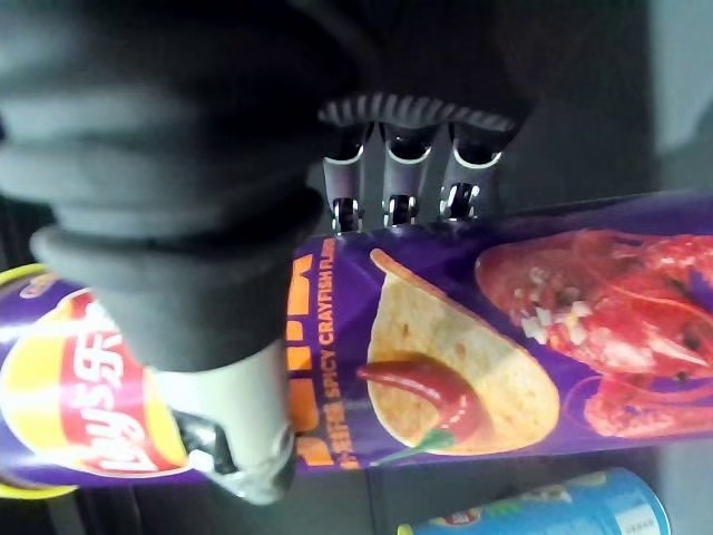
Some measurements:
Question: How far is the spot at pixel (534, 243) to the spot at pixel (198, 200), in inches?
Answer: about 3.4 in

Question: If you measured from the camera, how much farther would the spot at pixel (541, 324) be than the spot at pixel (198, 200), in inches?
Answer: about 1.6 in

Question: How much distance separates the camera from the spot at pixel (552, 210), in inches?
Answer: about 4.1 in

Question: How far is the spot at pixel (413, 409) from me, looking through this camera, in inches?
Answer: about 3.5 in

